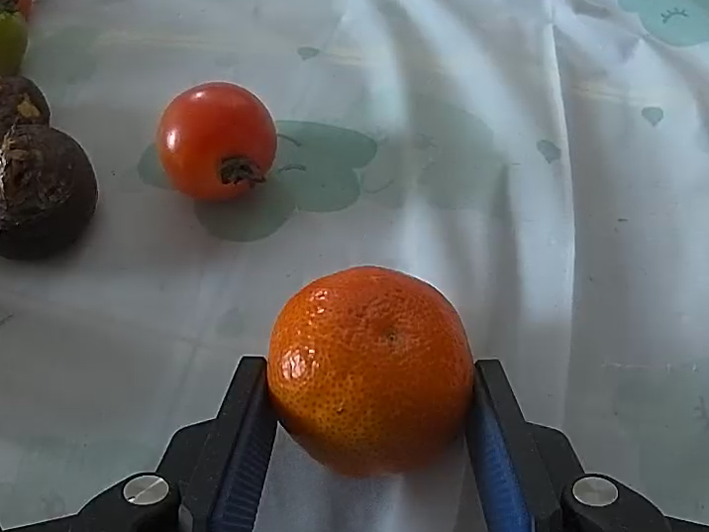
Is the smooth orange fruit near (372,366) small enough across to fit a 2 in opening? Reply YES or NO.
YES.
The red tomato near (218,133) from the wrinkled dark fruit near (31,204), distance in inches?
Around 2 in.
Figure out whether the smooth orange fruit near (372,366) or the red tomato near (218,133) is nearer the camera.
The smooth orange fruit.
